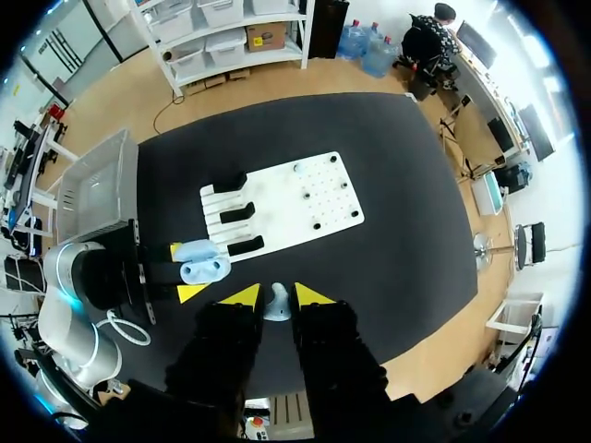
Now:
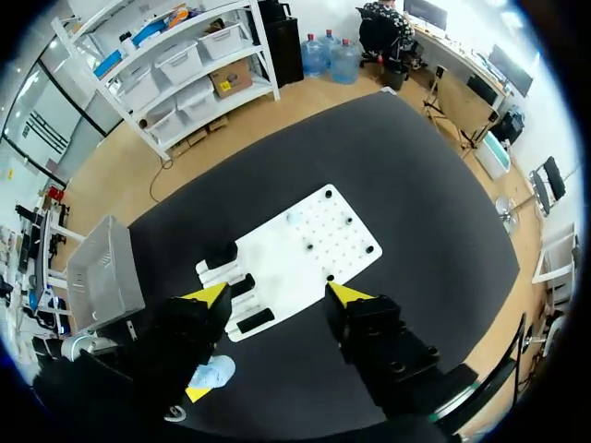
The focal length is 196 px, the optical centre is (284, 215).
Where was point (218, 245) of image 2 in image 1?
[227, 174]
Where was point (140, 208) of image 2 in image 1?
[140, 136]
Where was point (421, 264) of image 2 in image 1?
[393, 243]
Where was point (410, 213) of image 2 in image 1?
[395, 199]
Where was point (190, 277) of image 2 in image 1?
[193, 198]
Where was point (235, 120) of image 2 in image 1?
[256, 75]
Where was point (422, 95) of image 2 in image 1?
[441, 113]
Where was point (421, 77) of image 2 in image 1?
[447, 98]
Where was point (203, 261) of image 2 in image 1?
[210, 185]
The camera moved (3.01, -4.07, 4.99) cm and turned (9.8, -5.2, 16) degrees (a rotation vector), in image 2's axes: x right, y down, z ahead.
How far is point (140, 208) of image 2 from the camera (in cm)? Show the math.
Same point in image 1: (140, 136)
Lens distortion: too large to triangulate
Estimated depth ~ 139.4 cm
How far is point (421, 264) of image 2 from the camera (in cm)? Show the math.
Same point in image 1: (393, 243)
Lens distortion: too large to triangulate
Estimated depth ~ 27.8 cm
